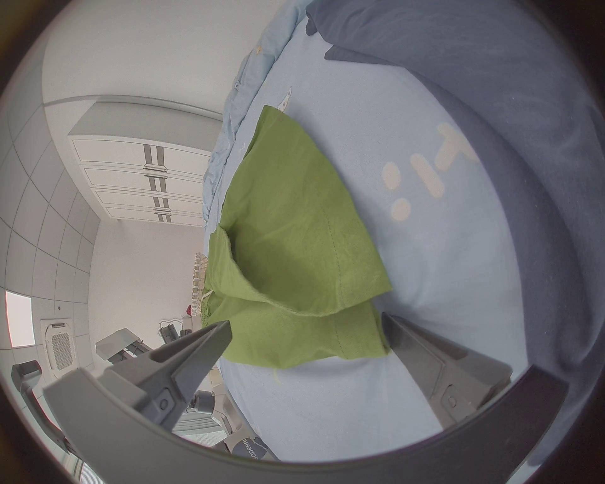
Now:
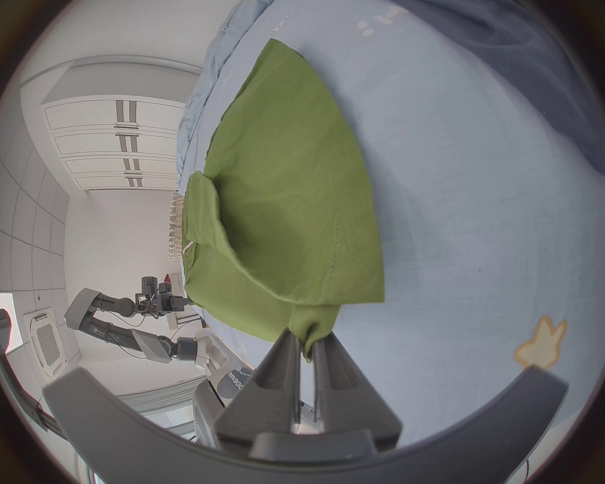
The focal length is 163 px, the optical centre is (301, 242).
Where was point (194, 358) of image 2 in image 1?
[211, 411]
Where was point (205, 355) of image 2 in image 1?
[222, 410]
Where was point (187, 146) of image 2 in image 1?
[211, 198]
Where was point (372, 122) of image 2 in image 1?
[368, 379]
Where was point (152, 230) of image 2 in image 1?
[178, 262]
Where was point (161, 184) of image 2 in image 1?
[189, 221]
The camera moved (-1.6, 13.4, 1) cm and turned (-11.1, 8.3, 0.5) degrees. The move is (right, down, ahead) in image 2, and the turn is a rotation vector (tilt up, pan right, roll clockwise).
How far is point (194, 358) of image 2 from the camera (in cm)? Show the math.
In image 1: (211, 411)
Lens distortion: too large to triangulate
Depth by eye ≈ 39.1 cm
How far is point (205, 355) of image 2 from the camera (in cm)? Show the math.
In image 1: (222, 410)
Lens distortion: too large to triangulate
Depth by eye ≈ 39.0 cm
